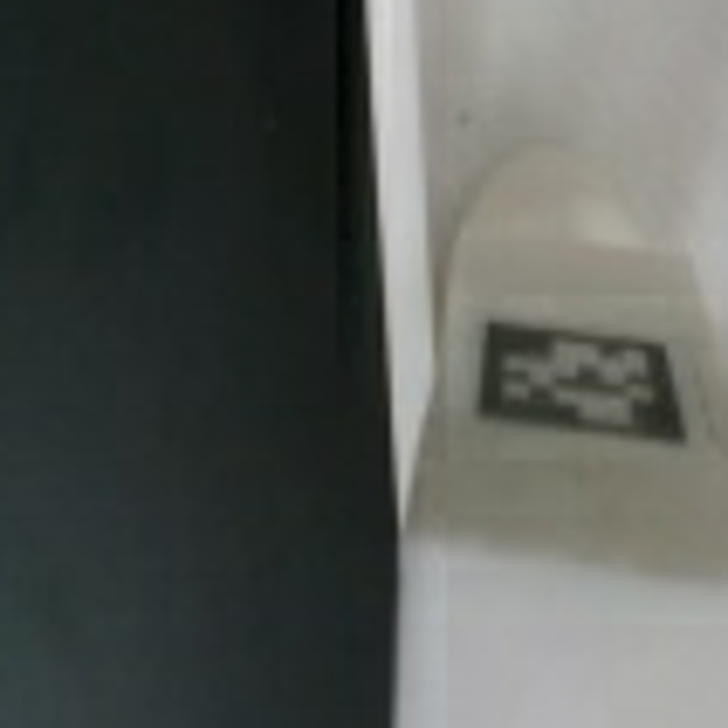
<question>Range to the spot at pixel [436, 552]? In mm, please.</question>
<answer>Measured from the camera, the spot at pixel [436, 552] is 84mm away.</answer>
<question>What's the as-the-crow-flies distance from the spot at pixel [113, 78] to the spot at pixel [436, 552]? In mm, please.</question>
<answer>The estimated distance from the spot at pixel [436, 552] to the spot at pixel [113, 78] is 111mm.</answer>
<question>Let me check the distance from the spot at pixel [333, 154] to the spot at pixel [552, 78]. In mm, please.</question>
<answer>The distance from the spot at pixel [333, 154] to the spot at pixel [552, 78] is 37mm.</answer>
